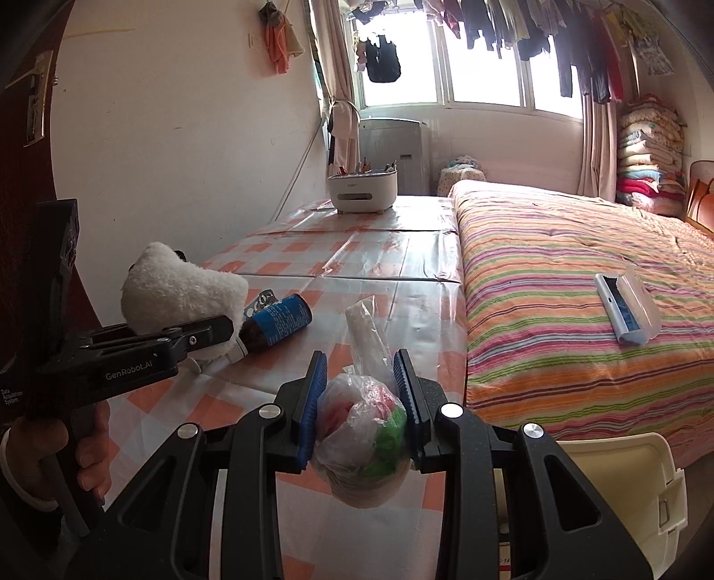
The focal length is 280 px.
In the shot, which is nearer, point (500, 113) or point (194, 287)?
point (194, 287)

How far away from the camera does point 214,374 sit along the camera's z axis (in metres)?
0.274

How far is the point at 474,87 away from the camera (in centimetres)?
186.4

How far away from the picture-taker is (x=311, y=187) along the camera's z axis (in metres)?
1.441

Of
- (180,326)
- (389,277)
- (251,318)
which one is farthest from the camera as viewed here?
(389,277)

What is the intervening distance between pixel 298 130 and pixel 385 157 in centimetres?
91.7

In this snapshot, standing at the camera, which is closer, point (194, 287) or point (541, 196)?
point (194, 287)

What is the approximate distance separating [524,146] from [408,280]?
2530 mm

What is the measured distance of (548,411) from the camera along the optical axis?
20.9 centimetres

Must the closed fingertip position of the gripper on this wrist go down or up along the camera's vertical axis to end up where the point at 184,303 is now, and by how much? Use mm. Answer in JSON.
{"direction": "up", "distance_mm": 30}

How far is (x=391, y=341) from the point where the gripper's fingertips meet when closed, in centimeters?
17.8

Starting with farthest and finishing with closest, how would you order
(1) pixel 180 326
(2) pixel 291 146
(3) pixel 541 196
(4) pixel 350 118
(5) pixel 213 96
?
(4) pixel 350 118
(2) pixel 291 146
(3) pixel 541 196
(5) pixel 213 96
(1) pixel 180 326

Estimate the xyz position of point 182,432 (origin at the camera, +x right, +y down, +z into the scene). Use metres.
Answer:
(-0.052, 0.041, 0.061)

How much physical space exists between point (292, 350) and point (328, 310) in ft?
0.283

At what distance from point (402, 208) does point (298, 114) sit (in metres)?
0.911

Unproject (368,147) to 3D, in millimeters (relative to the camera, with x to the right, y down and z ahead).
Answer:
(77, -1162, 1981)

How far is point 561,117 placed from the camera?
165.1cm

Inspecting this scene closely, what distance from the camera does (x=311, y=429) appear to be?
3.11 inches

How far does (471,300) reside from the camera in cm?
41.6

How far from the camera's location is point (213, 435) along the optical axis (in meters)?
0.068

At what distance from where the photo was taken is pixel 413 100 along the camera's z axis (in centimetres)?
214.1

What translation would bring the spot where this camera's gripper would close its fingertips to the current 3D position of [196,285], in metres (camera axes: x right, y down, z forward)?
(-0.112, -0.042, 0.036)

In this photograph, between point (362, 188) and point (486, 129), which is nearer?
point (362, 188)

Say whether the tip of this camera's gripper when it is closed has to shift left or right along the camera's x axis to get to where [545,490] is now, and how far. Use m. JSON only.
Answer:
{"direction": "right", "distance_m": 0.043}

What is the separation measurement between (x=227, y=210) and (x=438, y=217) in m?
0.725

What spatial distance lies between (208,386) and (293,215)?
0.735 metres

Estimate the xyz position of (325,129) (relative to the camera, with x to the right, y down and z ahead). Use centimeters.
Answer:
(-20.7, -103.8, 150.9)
